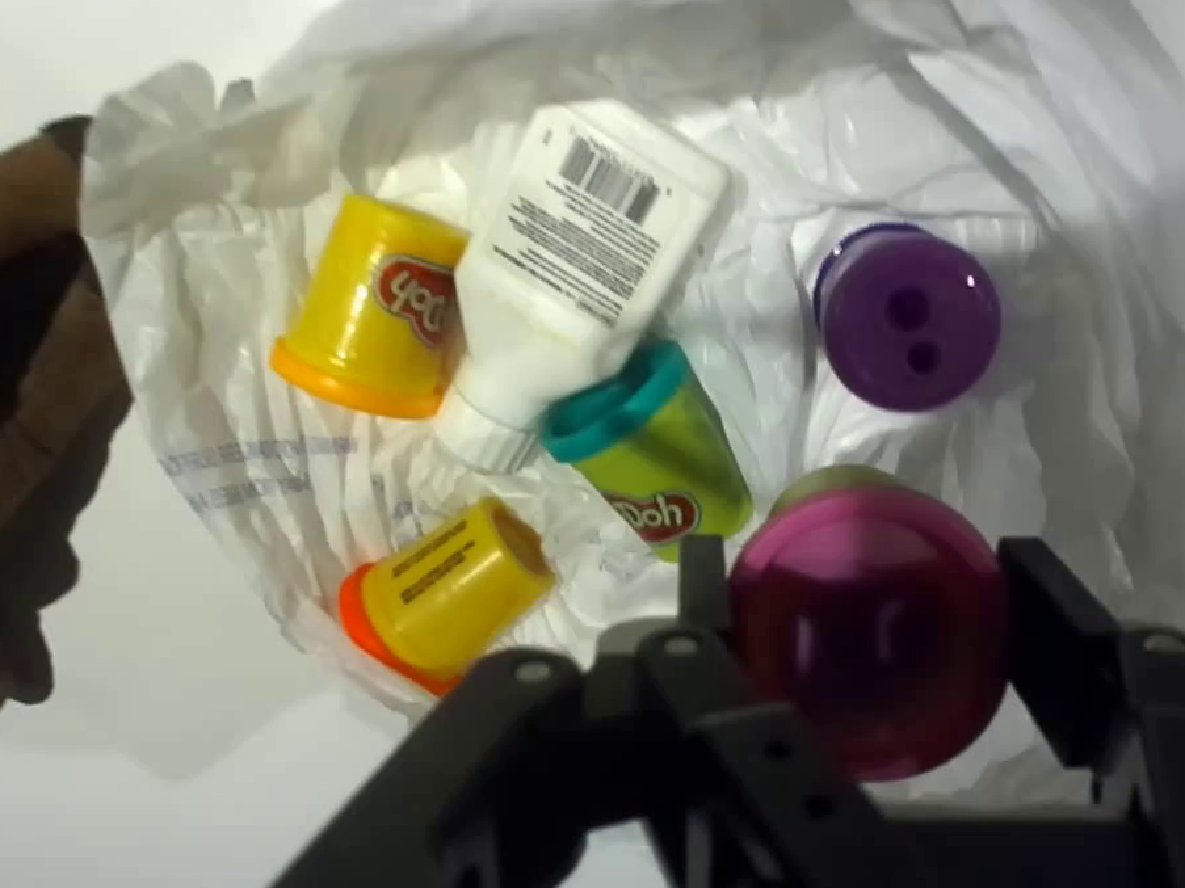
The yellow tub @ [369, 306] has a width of 4.3 cm.
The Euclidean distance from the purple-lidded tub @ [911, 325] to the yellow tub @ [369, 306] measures 15.1 cm.
